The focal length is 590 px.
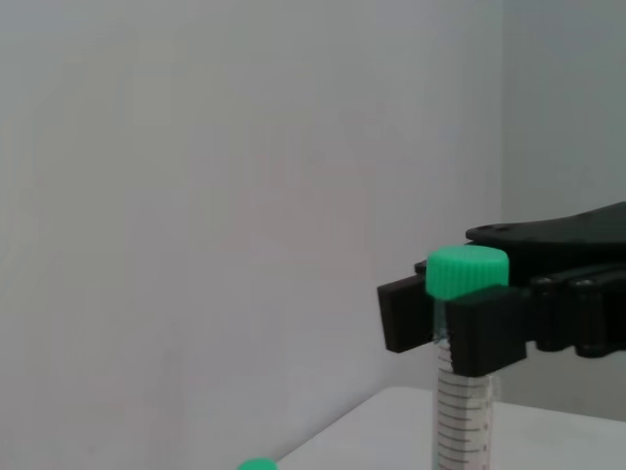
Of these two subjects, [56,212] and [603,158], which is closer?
[56,212]

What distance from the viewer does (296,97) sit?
48.7cm

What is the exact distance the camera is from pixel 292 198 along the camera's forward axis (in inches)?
19.19

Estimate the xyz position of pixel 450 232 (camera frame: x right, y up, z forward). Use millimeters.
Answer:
(168, 6, 697)

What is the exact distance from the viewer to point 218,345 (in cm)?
43.2

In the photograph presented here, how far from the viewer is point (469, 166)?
721mm

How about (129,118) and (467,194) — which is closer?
(129,118)

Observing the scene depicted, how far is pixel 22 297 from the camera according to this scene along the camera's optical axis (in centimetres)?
32.4

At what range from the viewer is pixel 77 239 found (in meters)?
0.346

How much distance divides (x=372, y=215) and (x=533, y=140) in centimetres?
28.8

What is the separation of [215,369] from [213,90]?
199 mm

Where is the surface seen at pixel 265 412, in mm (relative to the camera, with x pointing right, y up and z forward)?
(-32, -138, 473)

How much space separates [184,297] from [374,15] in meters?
0.331

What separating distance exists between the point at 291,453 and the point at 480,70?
19.88 inches

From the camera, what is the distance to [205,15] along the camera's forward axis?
0.412 meters

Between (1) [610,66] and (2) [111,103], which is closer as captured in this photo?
(2) [111,103]

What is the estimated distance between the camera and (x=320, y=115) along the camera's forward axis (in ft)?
1.677
